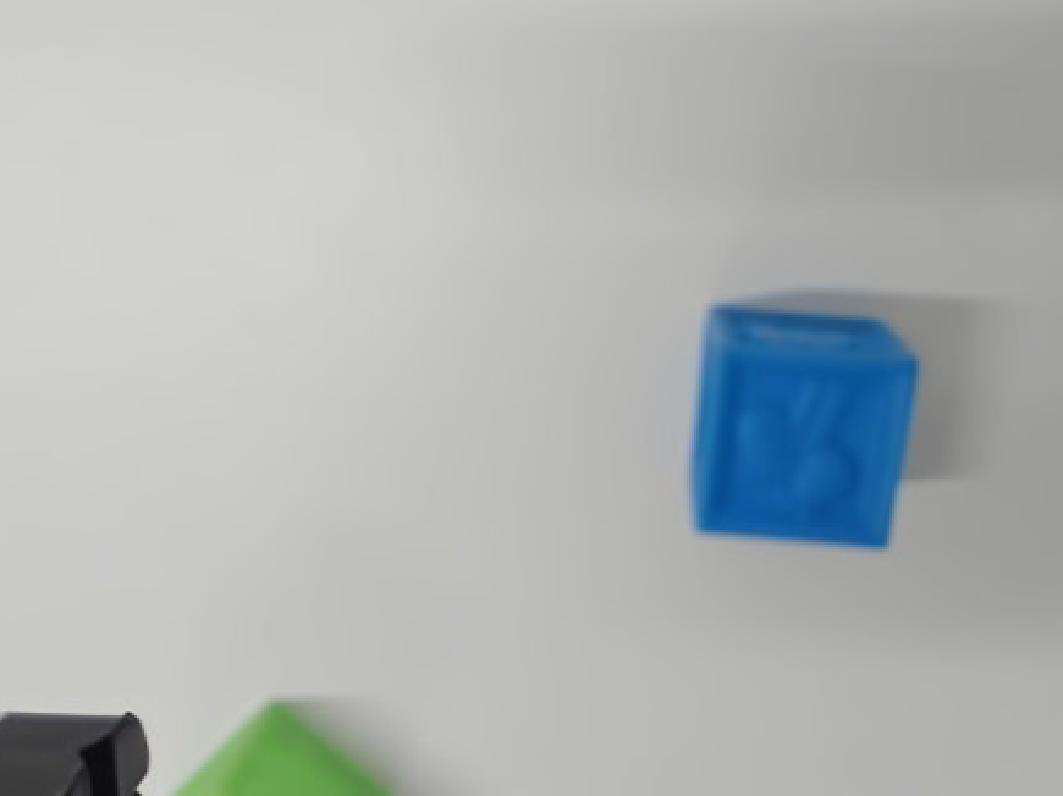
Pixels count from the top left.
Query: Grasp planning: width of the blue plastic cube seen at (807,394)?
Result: ~0.056 m
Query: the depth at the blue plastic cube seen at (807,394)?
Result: ~0.329 m
